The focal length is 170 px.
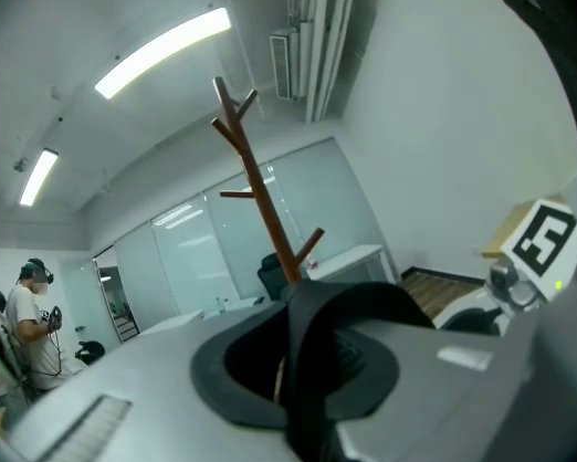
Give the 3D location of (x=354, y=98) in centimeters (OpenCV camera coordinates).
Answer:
(89.2, -176.6, 177.9)

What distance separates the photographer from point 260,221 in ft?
7.377

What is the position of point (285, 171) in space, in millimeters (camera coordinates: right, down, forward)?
(-39, -848, 2289)

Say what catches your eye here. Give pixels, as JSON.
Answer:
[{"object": "garment", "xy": [317, 388]}]

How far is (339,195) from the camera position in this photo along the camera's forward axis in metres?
2.271

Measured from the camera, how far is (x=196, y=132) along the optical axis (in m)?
2.302

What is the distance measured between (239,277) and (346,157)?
92.37 inches

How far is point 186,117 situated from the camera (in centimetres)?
187.7

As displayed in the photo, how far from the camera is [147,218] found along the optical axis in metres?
2.240

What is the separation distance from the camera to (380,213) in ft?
7.403

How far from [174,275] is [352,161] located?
3.215m

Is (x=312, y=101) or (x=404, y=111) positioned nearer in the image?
(x=404, y=111)

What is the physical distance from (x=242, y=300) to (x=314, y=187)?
1.846 meters

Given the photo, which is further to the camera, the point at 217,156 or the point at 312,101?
the point at 217,156

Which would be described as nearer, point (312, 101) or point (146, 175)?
point (312, 101)

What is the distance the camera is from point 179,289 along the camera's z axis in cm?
219.8

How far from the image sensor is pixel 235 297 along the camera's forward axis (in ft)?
7.149

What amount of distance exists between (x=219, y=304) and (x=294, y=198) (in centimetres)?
160.4
